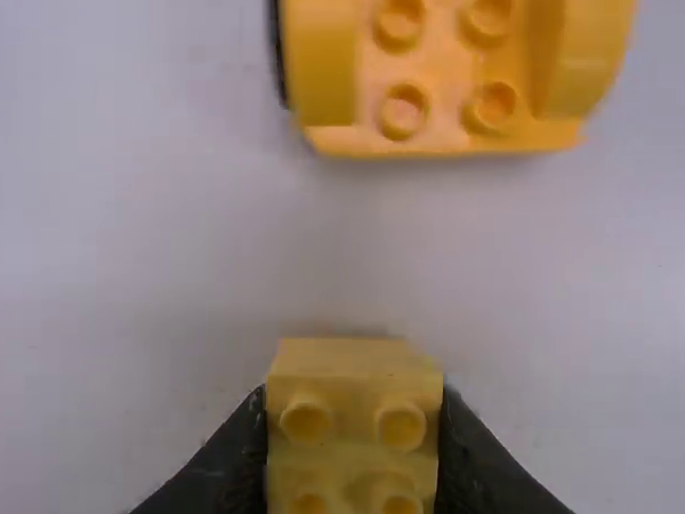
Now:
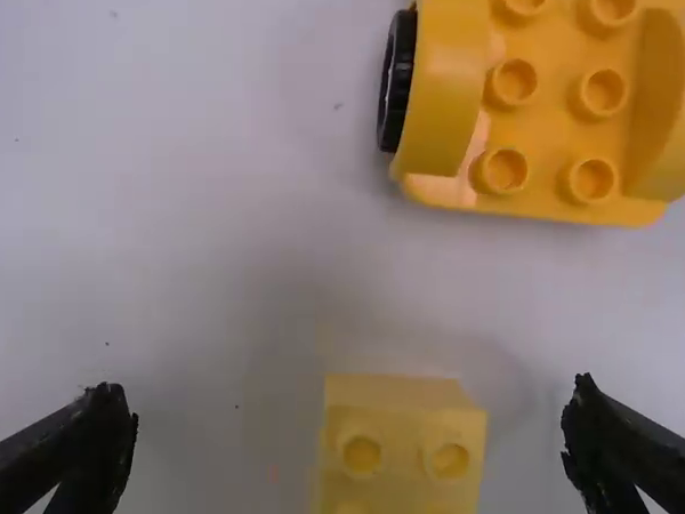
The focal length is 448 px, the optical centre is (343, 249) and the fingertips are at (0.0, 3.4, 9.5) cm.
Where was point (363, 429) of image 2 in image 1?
[307, 398]
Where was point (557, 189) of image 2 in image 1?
[464, 121]
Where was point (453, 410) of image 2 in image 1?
[399, 371]
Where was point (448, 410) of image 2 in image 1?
[396, 371]
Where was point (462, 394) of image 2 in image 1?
[414, 354]
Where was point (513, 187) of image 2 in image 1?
[417, 127]
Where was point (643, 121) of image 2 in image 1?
[537, 35]
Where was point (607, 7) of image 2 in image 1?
out of view
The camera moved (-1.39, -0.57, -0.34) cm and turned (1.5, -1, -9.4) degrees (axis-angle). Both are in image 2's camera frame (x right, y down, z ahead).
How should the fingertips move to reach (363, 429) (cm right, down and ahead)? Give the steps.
Match in image 1: (307, 398)
Lens distortion: small
Without the rotation = (307, 398) rotated by (-1.5, 1, 9.4) degrees = (290, 403)
Shift in x = 290 - 363 = -73 px
Pixels from centre = 290 - 343 = -53 px
Depth = (focal length * move right - pixels from centre * move ahead) / shift = (448 * (-1.39) - (-53) * (-0.34)) / (-73) = (-622.72 - 18.02) / (-73) = -640.74 / (-73) = 8.8 cm
Right of the camera = (x - centre x) * depth / focal length = (363 - 343) * 8.8 / 448 = 0.4 cm
Down from the camera = (y - centre y) * depth / focal length = (429 - 249) * 8.8 / 448 = 3.5 cm
Offset = (right, down, depth) - fingertips = (0.4, 3.5, 8.8) - (0.0, 3.4, 9.5) = (0.4, 0.1, -0.7) cm
Is that point where the fingertips would close? yes
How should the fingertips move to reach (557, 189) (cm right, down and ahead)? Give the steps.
Match in image 1: (464, 121)
Lens distortion: small
Without the rotation = (464, 121) rotated by (-1.5, 1, 9.4) degrees = (490, 155)
Shift in x = 490 - 557 = -67 px
Pixels from centre = 490 - 343 = 147 px
Depth = (focal length * move right - pixels from centre * move ahead) / shift = (448 * (-1.39) - 147 * (-0.34)) / (-67) = (-622.72 - (-49.98)) / (-67) = -572.74 / (-67) = 8.5 cm
Right of the camera = (x - centre x) * depth / focal length = (557 - 343) * 8.5 / 448 = 4.1 cm
Down from the camera = (y - centre y) * depth / focal length = (189 - 249) * 8.5 / 448 = -1.1 cm
Offset = (right, down, depth) - fingertips = (4.1, -1.1, 8.5) - (0.0, 3.4, 9.5) = (4.1, -4.5, -1.0) cm
Is that point where the fingertips would close? no
